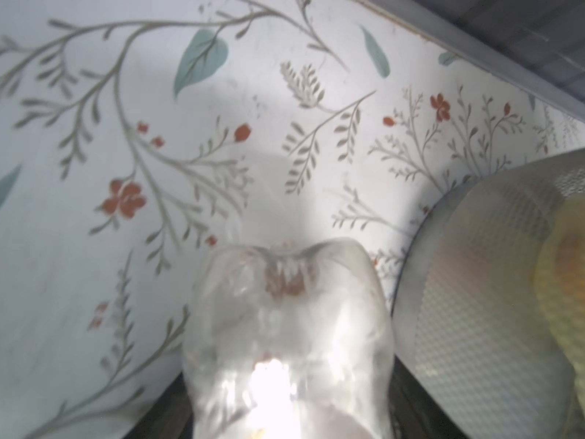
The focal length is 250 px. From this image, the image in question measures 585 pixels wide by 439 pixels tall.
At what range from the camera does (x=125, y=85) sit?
92 millimetres

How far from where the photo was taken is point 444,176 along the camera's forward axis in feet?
0.53

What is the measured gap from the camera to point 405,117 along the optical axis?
0.15 m

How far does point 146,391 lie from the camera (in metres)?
0.09

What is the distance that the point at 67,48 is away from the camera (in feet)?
0.28

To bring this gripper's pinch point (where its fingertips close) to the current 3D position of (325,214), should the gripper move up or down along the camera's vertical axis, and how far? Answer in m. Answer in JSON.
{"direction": "up", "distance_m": 0.053}

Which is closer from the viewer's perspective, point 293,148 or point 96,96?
point 96,96

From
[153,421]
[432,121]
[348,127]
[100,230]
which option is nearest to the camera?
[153,421]

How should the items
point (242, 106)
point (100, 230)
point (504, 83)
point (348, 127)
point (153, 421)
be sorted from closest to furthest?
point (153, 421) < point (100, 230) < point (242, 106) < point (348, 127) < point (504, 83)

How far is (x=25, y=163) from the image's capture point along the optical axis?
3.14 inches

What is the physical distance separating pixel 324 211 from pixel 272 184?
0.095ft

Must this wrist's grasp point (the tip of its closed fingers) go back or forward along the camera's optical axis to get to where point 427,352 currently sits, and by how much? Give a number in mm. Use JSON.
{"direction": "forward", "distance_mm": 19}

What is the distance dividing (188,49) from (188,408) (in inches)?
4.78

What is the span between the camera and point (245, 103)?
110 mm

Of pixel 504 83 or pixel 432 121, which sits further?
pixel 504 83

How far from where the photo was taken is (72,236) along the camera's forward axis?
0.08 m

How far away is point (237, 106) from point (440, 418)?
12.2 centimetres

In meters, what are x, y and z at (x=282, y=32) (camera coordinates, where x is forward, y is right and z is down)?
(0.120, -0.005, -0.085)

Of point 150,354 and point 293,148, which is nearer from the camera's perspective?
point 150,354

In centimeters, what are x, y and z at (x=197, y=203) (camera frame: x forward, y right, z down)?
(10.0, -3.9, -0.6)

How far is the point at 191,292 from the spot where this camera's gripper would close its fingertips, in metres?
0.05

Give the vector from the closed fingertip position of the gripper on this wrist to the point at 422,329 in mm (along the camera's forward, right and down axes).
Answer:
(23, 62, -1)

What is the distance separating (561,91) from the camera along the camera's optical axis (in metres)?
0.26

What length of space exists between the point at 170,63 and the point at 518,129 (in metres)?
0.25

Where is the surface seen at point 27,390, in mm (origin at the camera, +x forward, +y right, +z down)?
(77, -83, 50)

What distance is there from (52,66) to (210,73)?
0.05 meters
